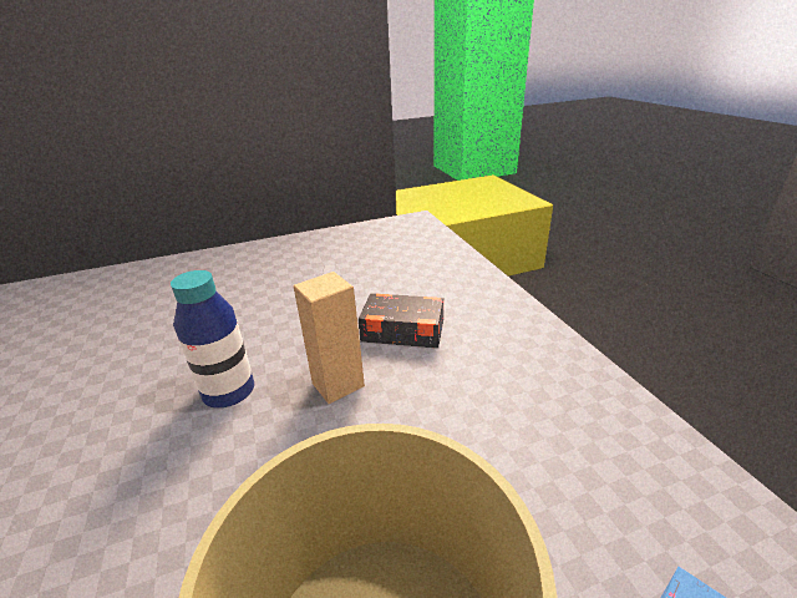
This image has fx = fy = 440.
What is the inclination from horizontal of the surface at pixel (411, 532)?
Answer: about 88 deg
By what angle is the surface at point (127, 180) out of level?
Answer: about 90 deg
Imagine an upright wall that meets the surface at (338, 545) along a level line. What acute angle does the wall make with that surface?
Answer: about 2 deg
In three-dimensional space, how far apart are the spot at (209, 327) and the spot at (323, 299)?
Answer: about 9.3 cm
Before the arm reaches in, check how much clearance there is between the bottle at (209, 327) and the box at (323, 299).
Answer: about 5.3 cm
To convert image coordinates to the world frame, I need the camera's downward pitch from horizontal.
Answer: about 32 deg
